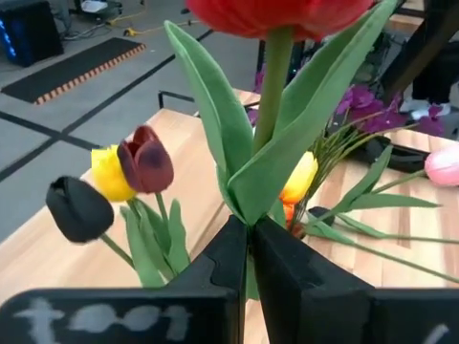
larger camera distance the green stem at (280, 42) or the dark tulip at (80, 208) = the dark tulip
real distance the dark tulip at (80, 208) to the pink tulip at (458, 165) = 28.3 centimetres
the dark tulip at (80, 208) - width = 4.4 centimetres
